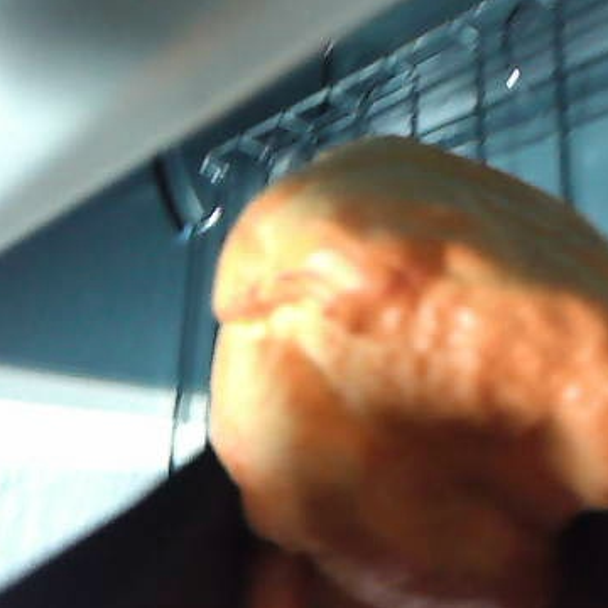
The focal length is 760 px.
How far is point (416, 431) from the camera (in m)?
0.074
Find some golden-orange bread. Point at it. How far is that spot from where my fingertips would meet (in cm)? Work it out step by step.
Where the fingertips would meet: at (392, 420), depth ≈ 12.3 cm
Golden-orange bread: at (446, 374), depth ≈ 7.4 cm
Ahead = object depth − fingertip depth = 7.4 − 12.3 = -4.9 cm
Right of the fingertips ≈ 0.5 cm
Down from the fingertips ≈ -1.6 cm
Distance = √(ahead² + right² + down²) = √((-4.9)² + 0.5² + (-1.6)²) = 5.2 cm
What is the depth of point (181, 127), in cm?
14.1
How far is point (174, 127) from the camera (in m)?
0.140
